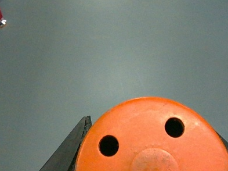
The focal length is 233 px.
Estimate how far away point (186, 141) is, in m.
0.07
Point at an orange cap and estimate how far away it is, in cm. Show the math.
Position in the image: (152, 143)
Edges: (81, 145), (224, 145)
Size in the image = 224 − 81 = 143 px
True size ≈ 4.3 cm
Distance = focal length × true size / size in the image = 233 × 4.3 / 143 = 7.0 cm
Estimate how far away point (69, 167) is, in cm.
6.7
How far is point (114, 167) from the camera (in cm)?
6.5
